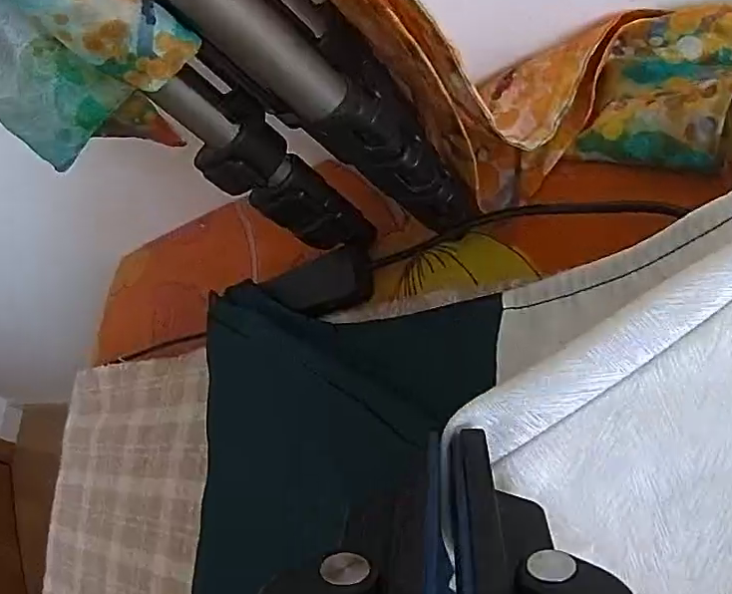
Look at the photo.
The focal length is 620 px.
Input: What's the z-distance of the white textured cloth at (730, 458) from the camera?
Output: Its depth is about 11.4 cm.
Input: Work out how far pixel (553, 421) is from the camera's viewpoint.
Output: Roughly 12.5 cm.
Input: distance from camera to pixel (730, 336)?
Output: The camera is 11.9 cm from pixel (730, 336).
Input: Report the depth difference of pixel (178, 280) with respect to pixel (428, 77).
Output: Pixel (178, 280) sits 18.9 cm further back.
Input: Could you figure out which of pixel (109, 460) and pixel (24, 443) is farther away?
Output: Pixel (24, 443) is further away.
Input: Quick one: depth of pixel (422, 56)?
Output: The camera is 16.5 cm from pixel (422, 56).
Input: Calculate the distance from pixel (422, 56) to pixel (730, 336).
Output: Approximately 11.1 cm.
